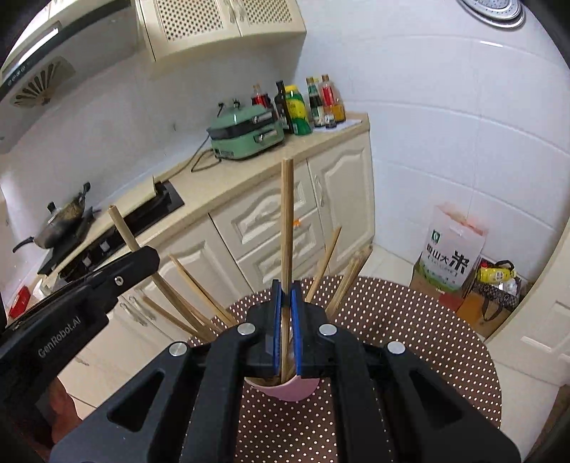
- line length the surface at (251, 181) to the surface at (445, 83) (centimeters): 77.4
- the polka-dot tabletop at pixel (410, 320) camera range (centimeters): 28.0
- distance camera to the surface at (272, 95) (centimeters): 110.9
- camera range to the surface at (280, 57) (centimeters): 97.9
- proximity winner the surface at (359, 105) vs the surface at (251, 181): surface at (251, 181)
- depth reading for the surface at (303, 165) (centimeters): 76.2
- camera-to-surface at (198, 254) distance (centimeters): 65.8
- the surface at (445, 83) observed depth (centimeters): 46.9
